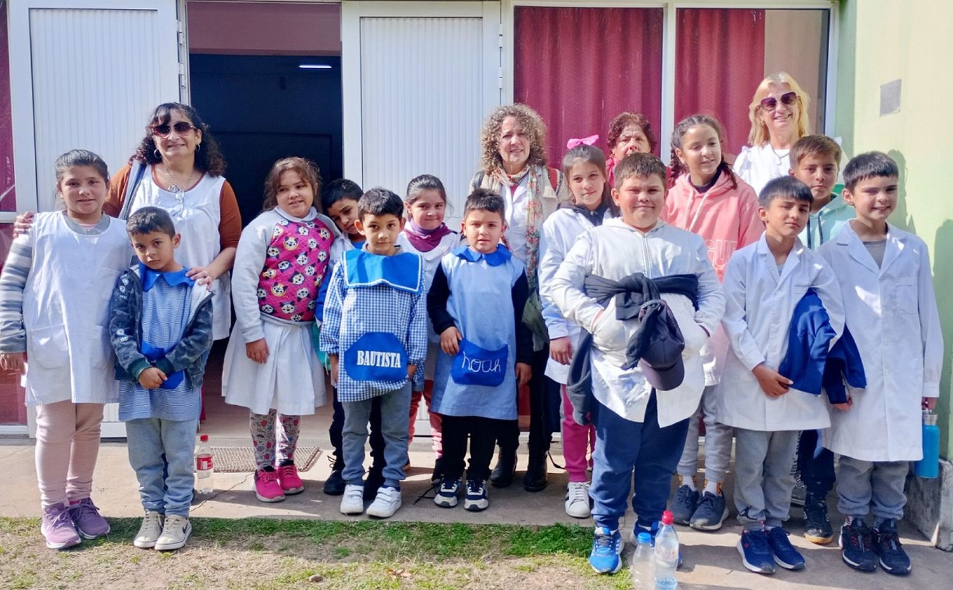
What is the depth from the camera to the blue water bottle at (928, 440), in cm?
332.2
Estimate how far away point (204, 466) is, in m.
3.97
